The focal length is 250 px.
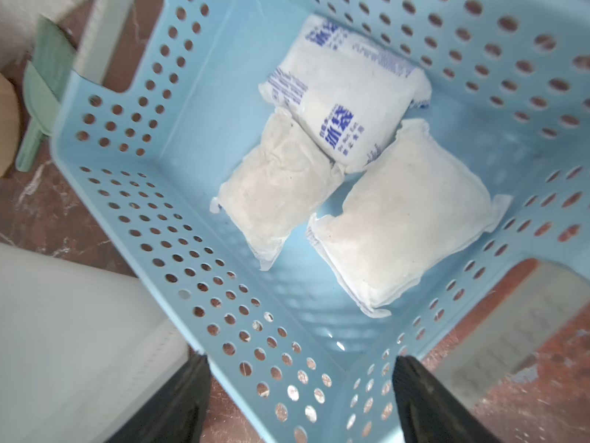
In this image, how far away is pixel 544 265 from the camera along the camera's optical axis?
0.302 ft

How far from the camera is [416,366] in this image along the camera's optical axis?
0.273ft

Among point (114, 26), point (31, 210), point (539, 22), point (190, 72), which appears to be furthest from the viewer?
point (31, 210)

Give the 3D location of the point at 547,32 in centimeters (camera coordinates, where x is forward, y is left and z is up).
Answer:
(9.2, -9.6, 6.6)

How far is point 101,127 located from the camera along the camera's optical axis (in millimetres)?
217

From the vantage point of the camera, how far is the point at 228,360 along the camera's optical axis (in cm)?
14.9

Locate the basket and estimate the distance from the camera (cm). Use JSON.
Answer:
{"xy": [170, 237], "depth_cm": 20.3}

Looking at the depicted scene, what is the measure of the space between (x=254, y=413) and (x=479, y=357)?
110 mm

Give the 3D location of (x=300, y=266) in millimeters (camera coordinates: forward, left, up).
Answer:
(209, -5, -36)

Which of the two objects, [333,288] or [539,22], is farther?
[333,288]

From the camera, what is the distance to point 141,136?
246 mm

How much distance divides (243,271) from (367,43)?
0.188 metres

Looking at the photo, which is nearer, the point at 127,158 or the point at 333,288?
the point at 333,288

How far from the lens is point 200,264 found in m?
0.199

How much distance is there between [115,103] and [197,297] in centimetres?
17.0

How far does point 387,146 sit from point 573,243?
100 mm

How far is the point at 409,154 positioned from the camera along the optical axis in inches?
5.87

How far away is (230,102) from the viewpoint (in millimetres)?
236
